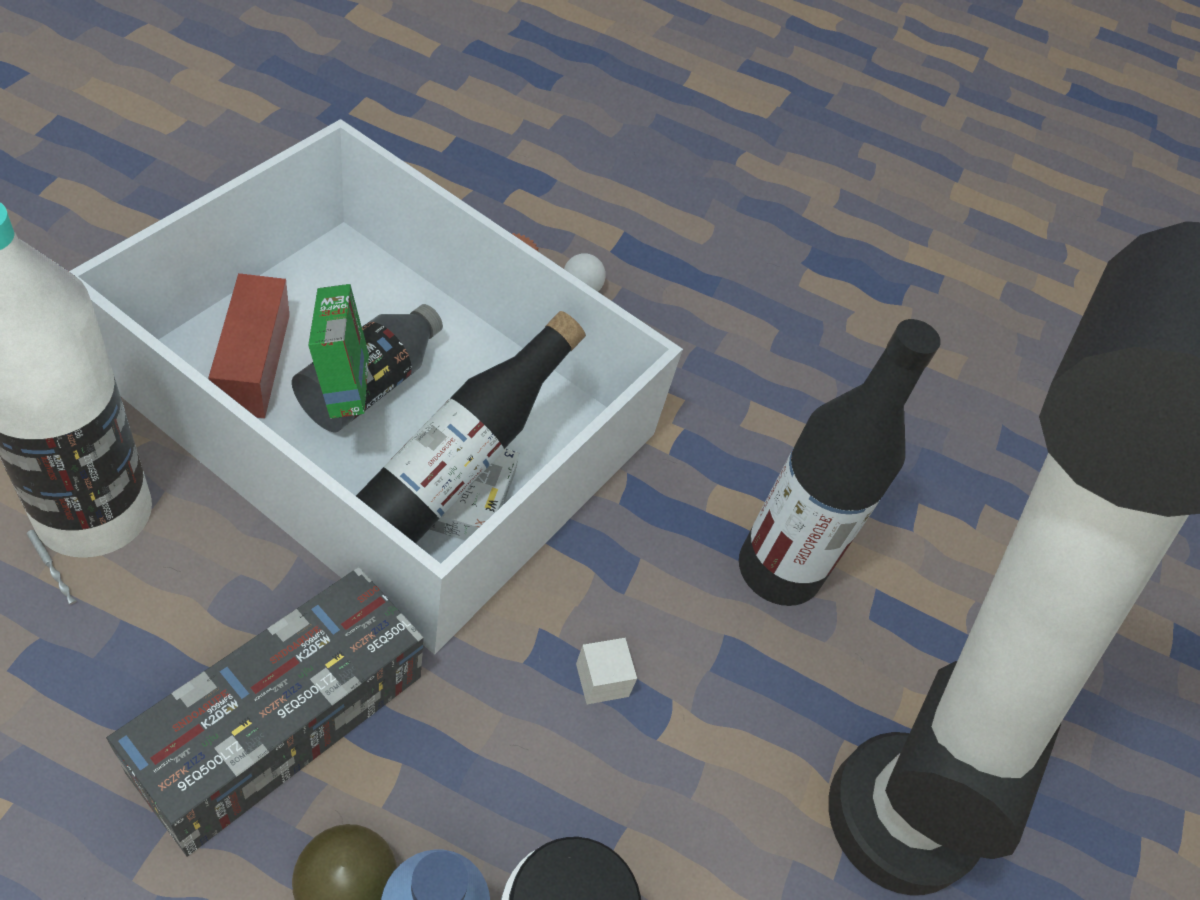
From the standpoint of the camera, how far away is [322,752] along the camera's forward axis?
773mm

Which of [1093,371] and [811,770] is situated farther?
[811,770]

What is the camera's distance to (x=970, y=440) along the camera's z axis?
3.482 feet

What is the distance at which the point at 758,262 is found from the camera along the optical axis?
3.821ft

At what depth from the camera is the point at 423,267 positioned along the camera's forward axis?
1.054m

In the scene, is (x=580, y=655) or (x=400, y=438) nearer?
(x=580, y=655)

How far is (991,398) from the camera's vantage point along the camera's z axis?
1101 mm

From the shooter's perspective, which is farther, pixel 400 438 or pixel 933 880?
pixel 400 438

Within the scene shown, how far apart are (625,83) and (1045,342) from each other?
58.4cm

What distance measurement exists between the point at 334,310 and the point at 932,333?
44.7 centimetres

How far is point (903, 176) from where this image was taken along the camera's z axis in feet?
4.264

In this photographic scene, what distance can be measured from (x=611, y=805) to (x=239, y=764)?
266 millimetres

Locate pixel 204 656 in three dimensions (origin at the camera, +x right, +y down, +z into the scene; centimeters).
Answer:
(-29.7, 15.5, 80.3)

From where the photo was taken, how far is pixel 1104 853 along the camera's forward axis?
2.718 ft

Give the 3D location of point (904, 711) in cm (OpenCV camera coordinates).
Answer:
(24.8, 21.3, 87.2)

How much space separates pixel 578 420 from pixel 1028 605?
0.514 metres

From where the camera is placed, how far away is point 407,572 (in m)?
0.769
